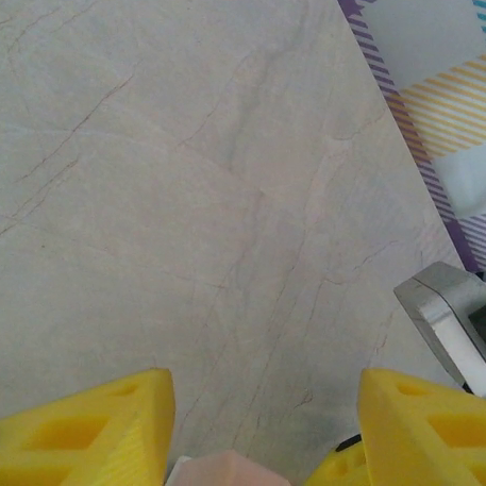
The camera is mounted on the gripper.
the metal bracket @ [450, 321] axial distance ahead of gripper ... 1.6 in
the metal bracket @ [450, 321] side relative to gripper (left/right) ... right
